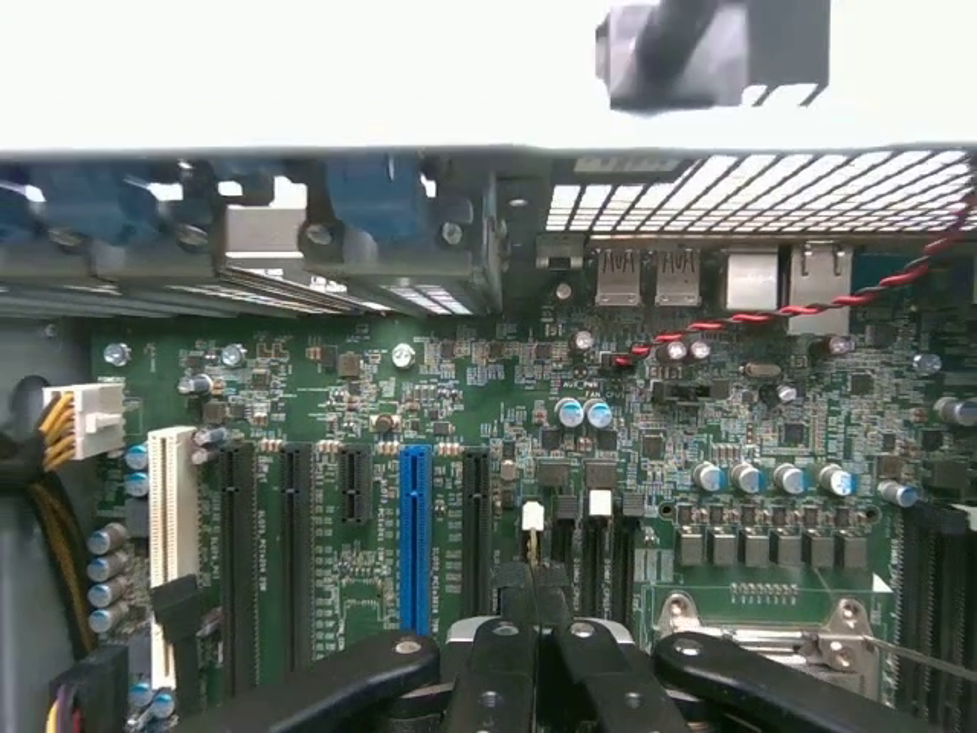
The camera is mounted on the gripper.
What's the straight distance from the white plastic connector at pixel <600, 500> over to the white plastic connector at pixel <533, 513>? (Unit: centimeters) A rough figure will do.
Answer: 2 centimeters
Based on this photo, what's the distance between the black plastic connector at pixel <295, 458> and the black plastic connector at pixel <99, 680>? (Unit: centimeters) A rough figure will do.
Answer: 10 centimeters
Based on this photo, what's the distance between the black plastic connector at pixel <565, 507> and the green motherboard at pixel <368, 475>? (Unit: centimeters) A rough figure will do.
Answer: 7 centimeters
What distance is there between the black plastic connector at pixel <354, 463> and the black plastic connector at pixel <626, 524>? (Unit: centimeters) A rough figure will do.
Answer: 9 centimeters
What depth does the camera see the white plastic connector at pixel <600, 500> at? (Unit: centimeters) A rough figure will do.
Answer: 18 centimeters
